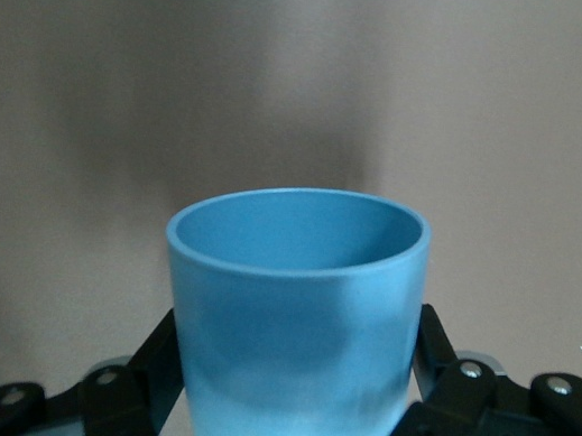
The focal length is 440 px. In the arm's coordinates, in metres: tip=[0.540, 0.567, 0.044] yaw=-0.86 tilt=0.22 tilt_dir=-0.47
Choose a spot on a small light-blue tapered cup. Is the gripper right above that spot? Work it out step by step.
Small light-blue tapered cup: pixel (297, 281)
Going straight down, the gripper lands at: (302, 326)
Gap right in the picture ≈ -0.009 m
Gap up in the picture ≈ 0.033 m
Picture right, in the arm's axes = (cos(yaw), sin(yaw)) = (cos(-0.86), sin(-0.86)) = (0.652, -0.758)
Picture up, in the arm's axes = (-sin(yaw), cos(yaw)) = (0.758, 0.652)
Move = gap right · picture right + gap up · picture up = -0.009 · (0.652, -0.758) + 0.033 · (0.758, 0.652) = (0.019, 0.028) m
New position = tip + move = (0.540, 0.567) + (0.019, 0.028) = (0.559, 0.595) m
Distance to move = √(0.019² + 0.028²) = 0.034 m
Lined up (within 0.02 m)? 0.034 ≥ 0.02, so no
